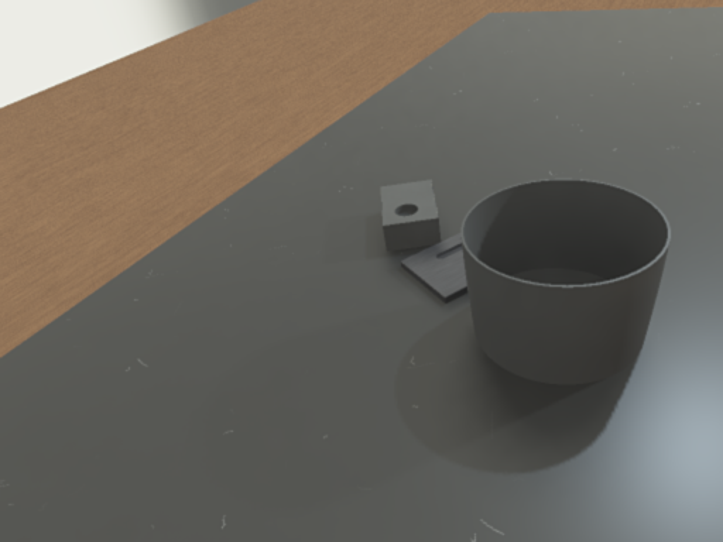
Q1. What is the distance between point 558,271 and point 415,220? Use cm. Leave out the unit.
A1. 15

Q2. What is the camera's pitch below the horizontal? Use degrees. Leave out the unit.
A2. 35

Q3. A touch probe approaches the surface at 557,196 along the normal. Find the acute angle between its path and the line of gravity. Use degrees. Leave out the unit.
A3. 88

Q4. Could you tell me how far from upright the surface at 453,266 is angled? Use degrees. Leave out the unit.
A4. 89

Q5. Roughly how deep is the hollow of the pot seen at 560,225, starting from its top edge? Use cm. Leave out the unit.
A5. 9

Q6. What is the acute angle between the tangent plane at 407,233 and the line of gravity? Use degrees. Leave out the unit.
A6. 0

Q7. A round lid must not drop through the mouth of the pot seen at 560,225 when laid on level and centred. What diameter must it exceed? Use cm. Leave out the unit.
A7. 14

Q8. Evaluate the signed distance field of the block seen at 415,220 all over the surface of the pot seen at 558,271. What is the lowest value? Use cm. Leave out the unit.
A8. 9

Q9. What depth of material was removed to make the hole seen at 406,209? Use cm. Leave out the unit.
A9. 1

